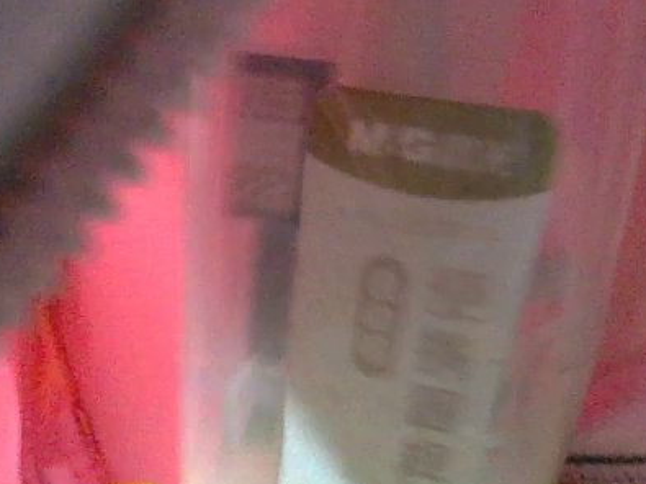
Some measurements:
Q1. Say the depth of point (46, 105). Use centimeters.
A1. 7.2

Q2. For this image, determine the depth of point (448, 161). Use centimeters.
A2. 6.5

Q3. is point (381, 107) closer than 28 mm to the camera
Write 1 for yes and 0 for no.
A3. 0

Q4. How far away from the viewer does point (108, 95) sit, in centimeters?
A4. 7.3

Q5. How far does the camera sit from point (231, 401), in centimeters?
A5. 8.4

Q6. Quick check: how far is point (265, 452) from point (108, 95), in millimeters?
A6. 49

